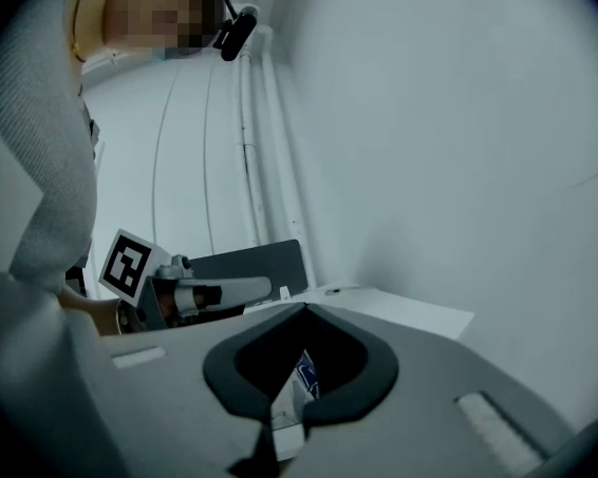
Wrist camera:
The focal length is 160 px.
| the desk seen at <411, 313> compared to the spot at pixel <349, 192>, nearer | The desk seen at <411, 313> |
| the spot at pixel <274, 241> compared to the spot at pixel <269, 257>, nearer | The spot at pixel <269, 257> |
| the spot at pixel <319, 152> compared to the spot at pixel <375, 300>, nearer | The spot at pixel <375, 300> |
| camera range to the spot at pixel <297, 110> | 93.3 cm |
